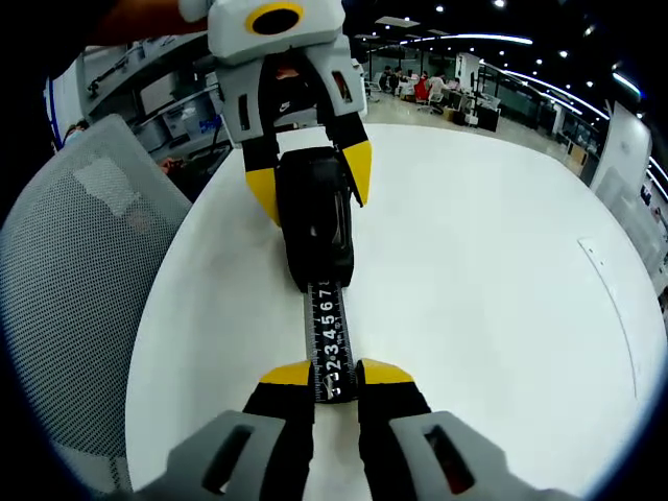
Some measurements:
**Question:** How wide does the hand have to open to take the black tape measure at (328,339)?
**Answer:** ~2.3 cm

